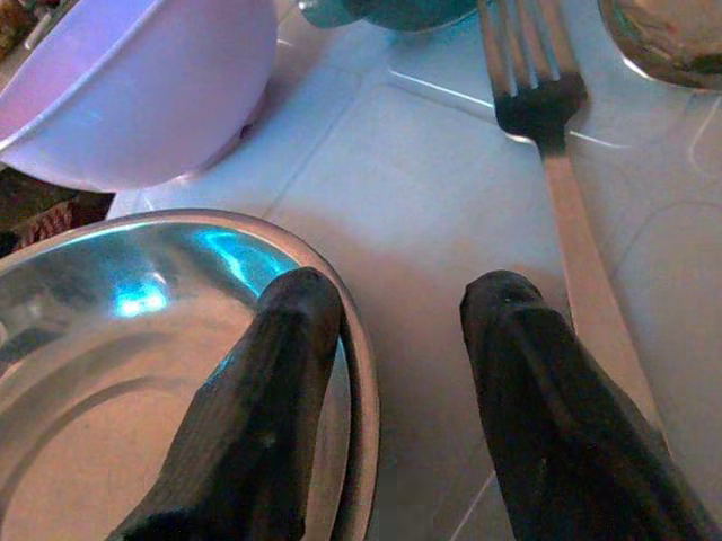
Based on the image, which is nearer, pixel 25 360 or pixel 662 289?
pixel 662 289

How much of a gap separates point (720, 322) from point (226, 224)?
0.125m

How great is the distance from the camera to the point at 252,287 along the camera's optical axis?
14.5cm

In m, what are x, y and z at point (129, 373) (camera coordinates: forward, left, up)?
(0.150, 0.078, -0.036)

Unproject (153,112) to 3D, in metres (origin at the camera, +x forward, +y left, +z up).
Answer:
(0.150, 0.069, 0.051)

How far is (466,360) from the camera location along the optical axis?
96 mm

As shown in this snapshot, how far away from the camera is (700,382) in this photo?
0.268 ft

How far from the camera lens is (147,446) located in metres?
0.131

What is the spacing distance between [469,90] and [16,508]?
188mm

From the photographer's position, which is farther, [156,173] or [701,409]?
[156,173]

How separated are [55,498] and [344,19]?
0.578ft

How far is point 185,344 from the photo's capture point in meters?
0.148

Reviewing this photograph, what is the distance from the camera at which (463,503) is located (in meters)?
0.080

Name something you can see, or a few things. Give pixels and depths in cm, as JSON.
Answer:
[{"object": "plate", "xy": [125, 383], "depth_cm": 14.8}]

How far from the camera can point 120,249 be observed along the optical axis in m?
0.153

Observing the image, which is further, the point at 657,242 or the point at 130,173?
the point at 130,173

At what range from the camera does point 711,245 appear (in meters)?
0.092

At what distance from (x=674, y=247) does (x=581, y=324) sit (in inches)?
0.99
